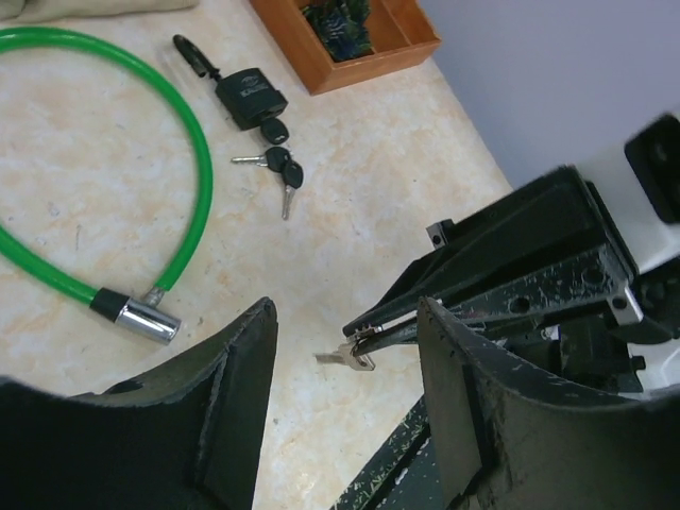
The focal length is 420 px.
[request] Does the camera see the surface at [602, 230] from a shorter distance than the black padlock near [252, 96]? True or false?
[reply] true
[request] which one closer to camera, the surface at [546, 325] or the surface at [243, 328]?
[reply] the surface at [243, 328]
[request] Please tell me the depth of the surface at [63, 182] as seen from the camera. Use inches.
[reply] 11.9 inches
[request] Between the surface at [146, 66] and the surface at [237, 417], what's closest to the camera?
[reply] the surface at [237, 417]
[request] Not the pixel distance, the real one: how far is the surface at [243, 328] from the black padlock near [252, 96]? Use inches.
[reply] 13.5 inches
